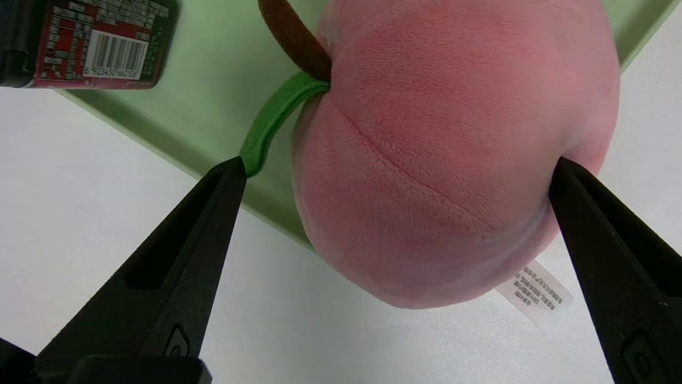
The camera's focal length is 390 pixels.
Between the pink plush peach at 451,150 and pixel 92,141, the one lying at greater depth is pixel 92,141.
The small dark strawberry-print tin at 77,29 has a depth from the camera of 0.113 m.
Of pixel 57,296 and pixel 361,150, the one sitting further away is pixel 57,296.
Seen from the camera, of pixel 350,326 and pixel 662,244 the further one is pixel 350,326.
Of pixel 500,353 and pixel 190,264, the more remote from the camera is pixel 500,353.
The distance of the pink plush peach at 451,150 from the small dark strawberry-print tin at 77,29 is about 0.109 m.
